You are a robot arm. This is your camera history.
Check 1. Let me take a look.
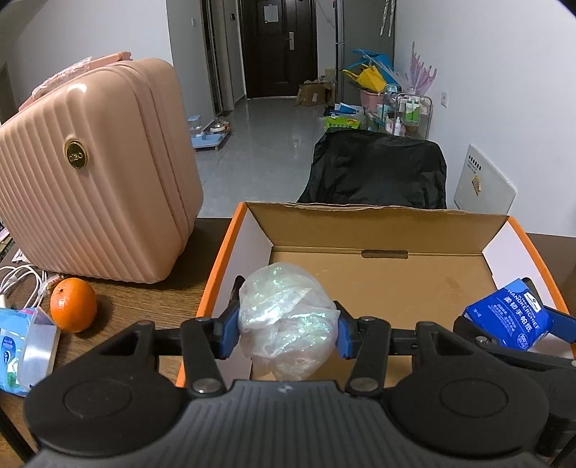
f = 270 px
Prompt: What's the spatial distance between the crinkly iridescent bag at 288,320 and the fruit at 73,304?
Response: Approximately 24.7 cm.

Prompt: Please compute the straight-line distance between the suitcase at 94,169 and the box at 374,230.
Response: ~28.1 cm

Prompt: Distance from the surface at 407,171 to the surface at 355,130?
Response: Estimated: 24.3 cm.

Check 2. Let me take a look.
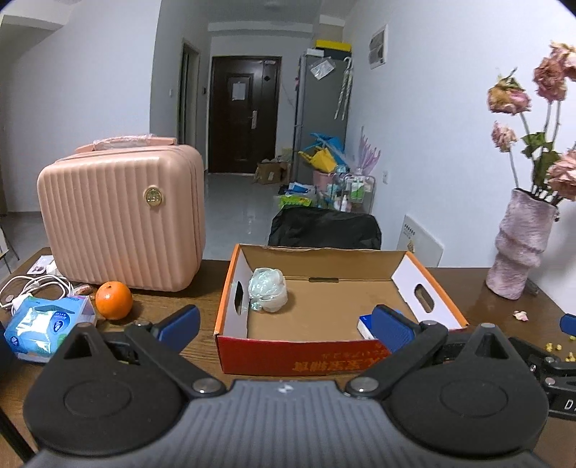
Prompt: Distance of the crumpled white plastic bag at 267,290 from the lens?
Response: Maybe 39.2 cm.

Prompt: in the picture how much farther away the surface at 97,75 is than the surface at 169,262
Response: 142.4 cm.

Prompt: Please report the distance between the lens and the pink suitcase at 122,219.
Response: Close to 34.9 cm.

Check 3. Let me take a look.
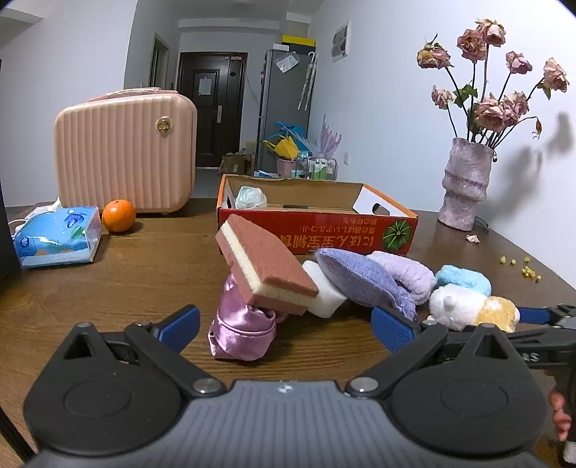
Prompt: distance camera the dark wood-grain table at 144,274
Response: Looks like 31.3 cm.

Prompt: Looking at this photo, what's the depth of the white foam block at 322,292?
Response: About 25.2 cm.

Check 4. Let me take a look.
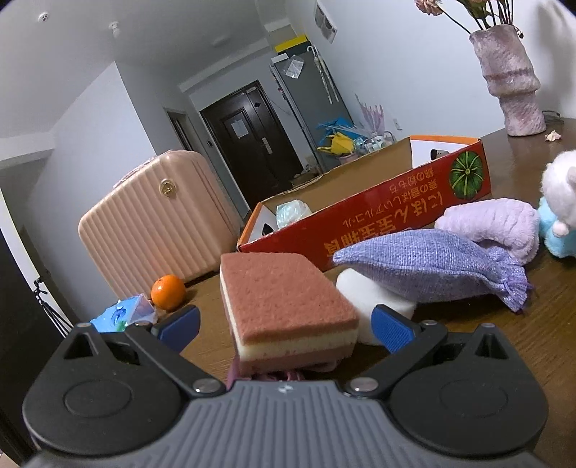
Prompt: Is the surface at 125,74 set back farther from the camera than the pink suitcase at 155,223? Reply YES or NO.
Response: YES

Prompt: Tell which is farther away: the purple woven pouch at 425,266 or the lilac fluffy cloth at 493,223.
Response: The more distant is the lilac fluffy cloth.

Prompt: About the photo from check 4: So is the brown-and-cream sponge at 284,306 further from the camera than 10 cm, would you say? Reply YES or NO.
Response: YES

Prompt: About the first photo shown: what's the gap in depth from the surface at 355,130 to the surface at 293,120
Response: Around 209.7 cm, I think.

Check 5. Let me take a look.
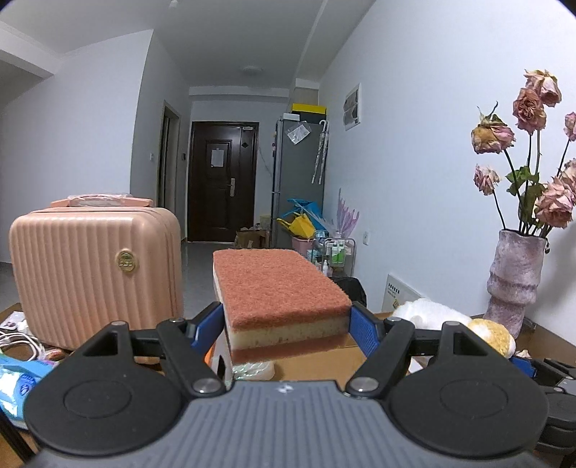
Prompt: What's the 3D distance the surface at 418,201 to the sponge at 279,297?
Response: Straight line: 123.5 cm.

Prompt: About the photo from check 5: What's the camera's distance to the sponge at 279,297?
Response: I'd say 14.1 cm.

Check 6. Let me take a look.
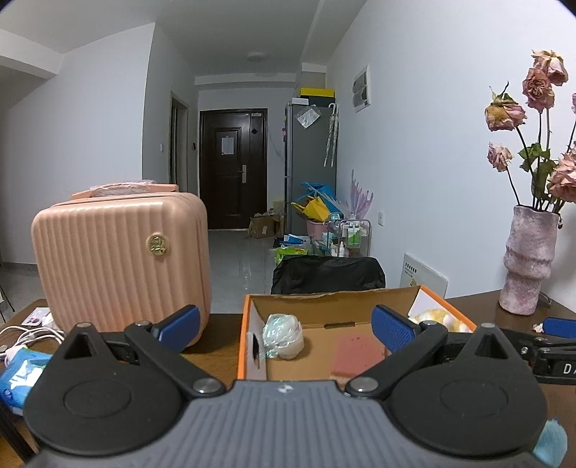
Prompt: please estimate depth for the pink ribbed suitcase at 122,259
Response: About 31.9 cm.

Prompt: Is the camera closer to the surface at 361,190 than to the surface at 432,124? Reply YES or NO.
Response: NO

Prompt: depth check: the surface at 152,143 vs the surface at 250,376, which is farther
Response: The surface at 152,143, I'd say.

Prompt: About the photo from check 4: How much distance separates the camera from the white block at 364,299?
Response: Its depth is about 15.5 cm.

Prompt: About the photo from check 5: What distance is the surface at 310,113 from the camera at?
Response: I'd say 282.2 cm.

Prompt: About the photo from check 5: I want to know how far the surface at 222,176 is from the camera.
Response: Estimated at 444.4 cm.

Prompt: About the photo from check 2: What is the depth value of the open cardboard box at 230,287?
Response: 35.4 cm, roughly.

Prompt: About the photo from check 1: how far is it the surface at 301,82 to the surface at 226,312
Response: Close to 450.5 cm.

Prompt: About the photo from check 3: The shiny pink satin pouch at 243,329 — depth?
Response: Roughly 19.9 cm from the viewpoint.

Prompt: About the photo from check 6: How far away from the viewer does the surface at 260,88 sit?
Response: Approximately 408.1 cm.

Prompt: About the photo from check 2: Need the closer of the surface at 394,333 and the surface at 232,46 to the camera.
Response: the surface at 394,333

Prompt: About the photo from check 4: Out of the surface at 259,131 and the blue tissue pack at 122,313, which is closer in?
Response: The blue tissue pack at 122,313 is closer.

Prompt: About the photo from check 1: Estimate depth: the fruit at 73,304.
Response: Depth: 21.3 cm.

